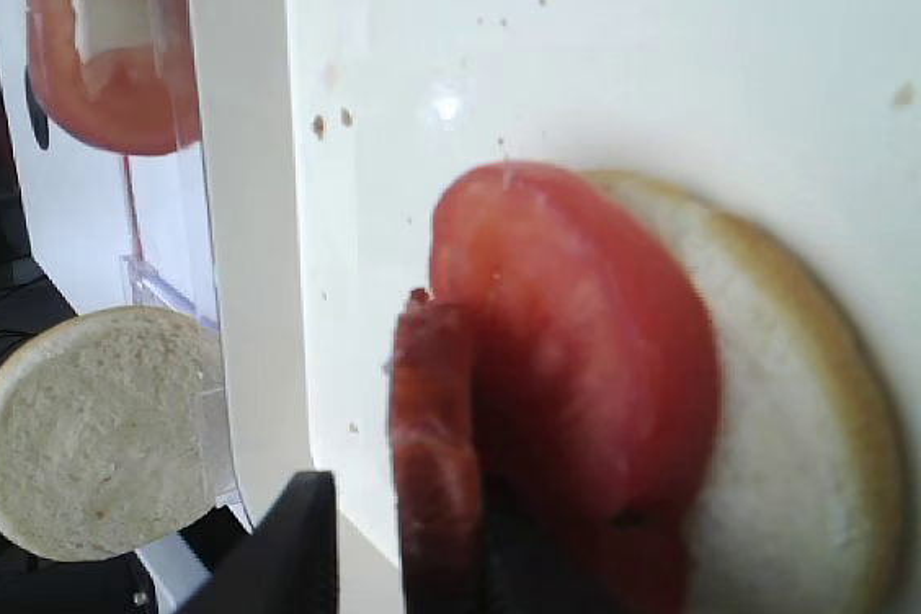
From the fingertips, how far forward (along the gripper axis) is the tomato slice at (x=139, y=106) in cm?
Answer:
13.9 cm.
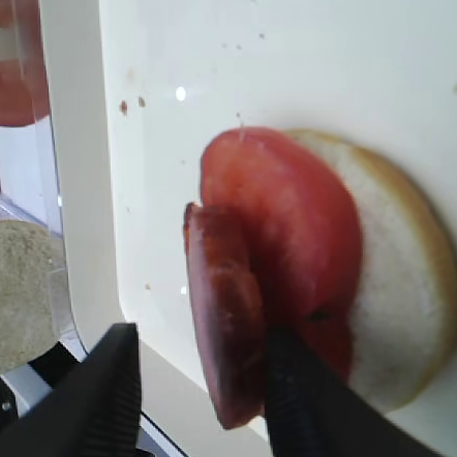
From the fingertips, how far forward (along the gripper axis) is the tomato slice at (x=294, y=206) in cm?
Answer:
2.0 cm.
